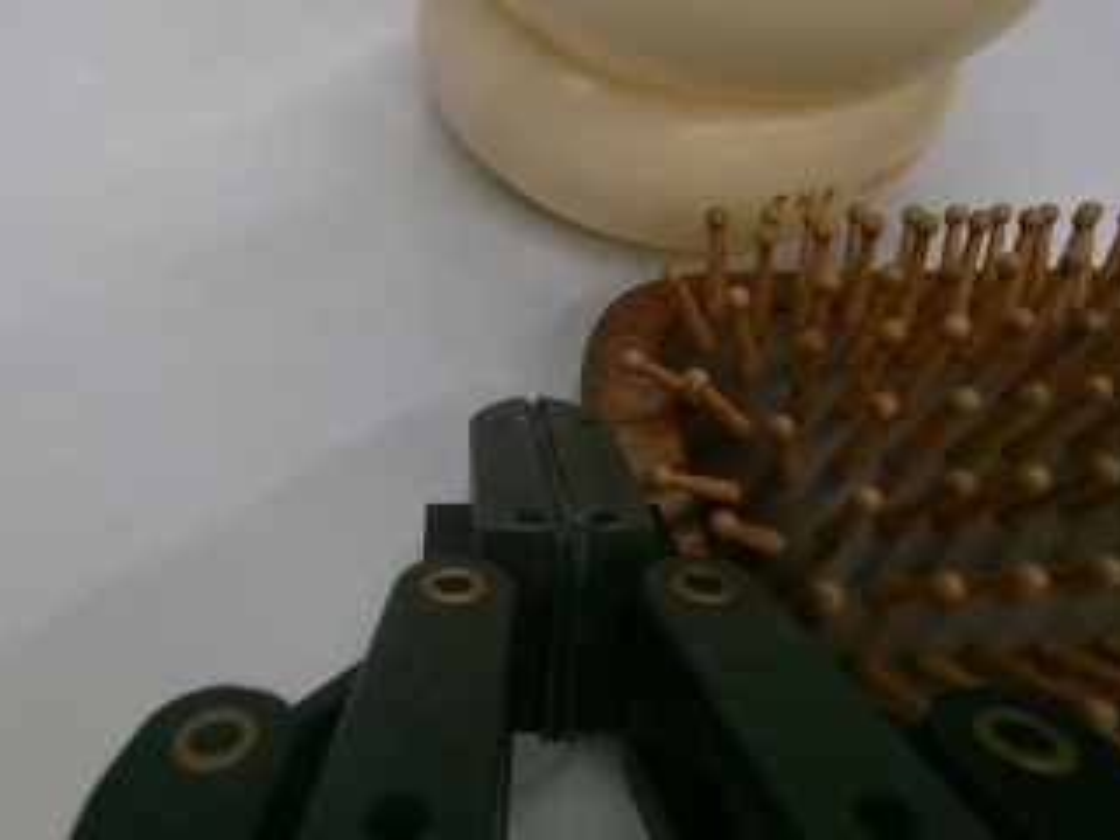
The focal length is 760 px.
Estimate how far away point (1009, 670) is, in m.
0.080
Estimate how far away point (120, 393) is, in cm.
12.3
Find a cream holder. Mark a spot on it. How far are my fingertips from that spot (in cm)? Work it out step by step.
Where the fingertips would meet: at (521, 470), depth: about 11.4 cm
Cream holder: at (649, 110), depth: about 11.8 cm
Forward = object depth - fingertip depth = 11.8 - 11.4 = 0.4 cm
Right of the fingertips: about 2.0 cm
Down from the fingertips: about -5.6 cm
Straight-line distance = sqrt(forward^2 + right^2 + down^2) = sqrt(0.4^2 + 2.0^2 + (-5.6)^2) = 6.0 cm
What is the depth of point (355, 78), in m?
0.164
